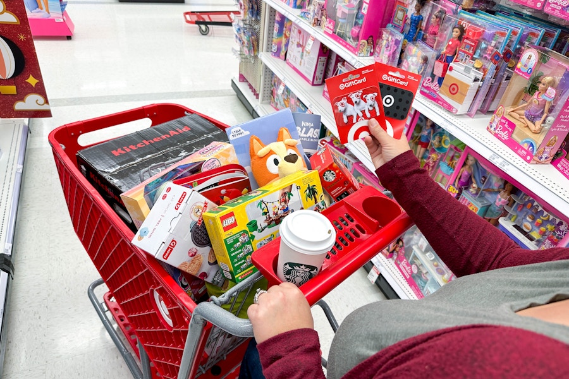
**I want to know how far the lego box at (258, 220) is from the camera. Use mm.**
874 mm

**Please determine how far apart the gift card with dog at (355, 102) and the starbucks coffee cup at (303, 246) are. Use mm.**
341 mm

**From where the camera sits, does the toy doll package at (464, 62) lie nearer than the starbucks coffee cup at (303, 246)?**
nope

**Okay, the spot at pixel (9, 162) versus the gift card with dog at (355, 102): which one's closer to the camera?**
the gift card with dog at (355, 102)

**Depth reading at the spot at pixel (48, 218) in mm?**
1853 mm

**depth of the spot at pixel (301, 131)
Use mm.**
1110 mm

